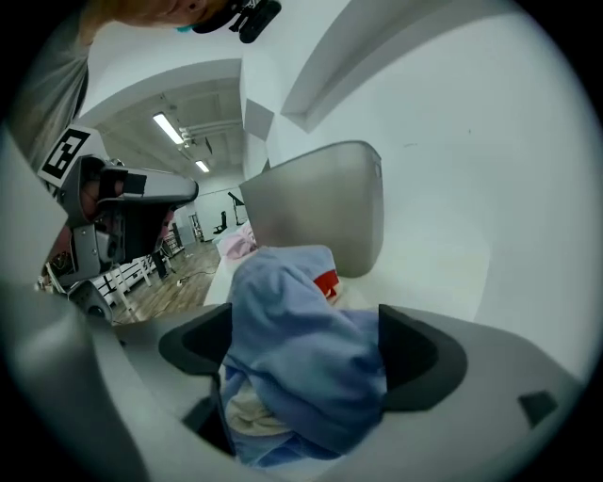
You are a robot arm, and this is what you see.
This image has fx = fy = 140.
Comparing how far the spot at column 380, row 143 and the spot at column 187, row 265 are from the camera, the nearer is the spot at column 380, row 143.
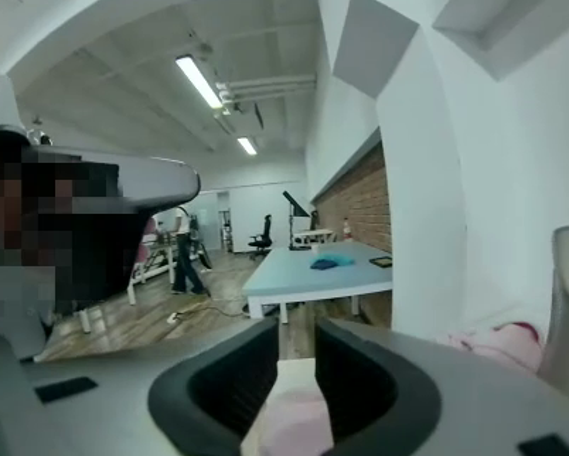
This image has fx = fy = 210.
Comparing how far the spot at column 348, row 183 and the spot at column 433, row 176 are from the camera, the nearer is the spot at column 433, row 176.
